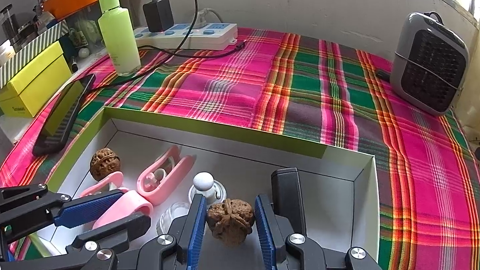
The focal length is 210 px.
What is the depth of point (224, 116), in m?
0.203
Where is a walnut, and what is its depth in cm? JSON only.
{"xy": [230, 219], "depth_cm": 10.3}
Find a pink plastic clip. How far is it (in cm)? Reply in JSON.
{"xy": [171, 180], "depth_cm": 14.5}
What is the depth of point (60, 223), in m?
0.093
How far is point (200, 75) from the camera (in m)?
0.250
